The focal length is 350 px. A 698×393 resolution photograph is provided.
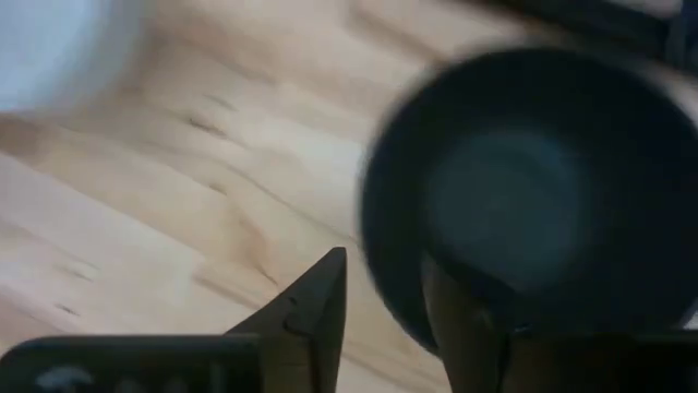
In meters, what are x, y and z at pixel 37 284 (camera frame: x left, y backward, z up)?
(0.231, -0.258, -0.063)

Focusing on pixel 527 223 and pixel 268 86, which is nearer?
pixel 527 223

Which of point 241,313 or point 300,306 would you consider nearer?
point 300,306

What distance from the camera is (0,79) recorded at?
0.855 ft

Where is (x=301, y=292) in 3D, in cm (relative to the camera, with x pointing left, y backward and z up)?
(1.0, -7.5, -2.0)

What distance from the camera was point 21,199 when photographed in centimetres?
26.2

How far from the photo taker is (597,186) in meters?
0.188

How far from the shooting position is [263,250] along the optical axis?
239 millimetres

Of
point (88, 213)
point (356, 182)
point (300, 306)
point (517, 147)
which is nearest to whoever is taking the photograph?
point (300, 306)

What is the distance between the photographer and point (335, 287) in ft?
0.265

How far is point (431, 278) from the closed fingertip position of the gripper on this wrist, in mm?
17

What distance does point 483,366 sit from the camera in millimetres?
69

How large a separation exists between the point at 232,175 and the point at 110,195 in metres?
0.094

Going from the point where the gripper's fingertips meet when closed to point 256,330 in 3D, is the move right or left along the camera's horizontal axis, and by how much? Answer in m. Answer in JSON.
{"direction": "left", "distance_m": 0.027}

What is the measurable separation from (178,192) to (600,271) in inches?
10.31

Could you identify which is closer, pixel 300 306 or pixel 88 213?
pixel 300 306

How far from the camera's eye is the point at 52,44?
0.261 m

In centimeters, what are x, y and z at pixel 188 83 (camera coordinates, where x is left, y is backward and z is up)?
(11.5, -24.8, 8.1)

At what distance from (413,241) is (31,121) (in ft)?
0.962

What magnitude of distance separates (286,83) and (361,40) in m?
0.058

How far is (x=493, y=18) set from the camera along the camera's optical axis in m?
0.224

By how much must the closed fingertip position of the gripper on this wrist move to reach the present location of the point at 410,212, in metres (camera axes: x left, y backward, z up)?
(-0.024, -0.096, 0.010)

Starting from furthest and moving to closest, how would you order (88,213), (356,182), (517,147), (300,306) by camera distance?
(88,213), (356,182), (517,147), (300,306)

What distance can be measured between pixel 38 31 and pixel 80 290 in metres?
0.196

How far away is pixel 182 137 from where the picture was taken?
0.813 ft

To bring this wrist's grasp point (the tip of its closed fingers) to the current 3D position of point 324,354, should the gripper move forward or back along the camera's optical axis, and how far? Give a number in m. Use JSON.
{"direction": "back", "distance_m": 0.038}

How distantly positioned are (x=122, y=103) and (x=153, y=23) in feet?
0.201
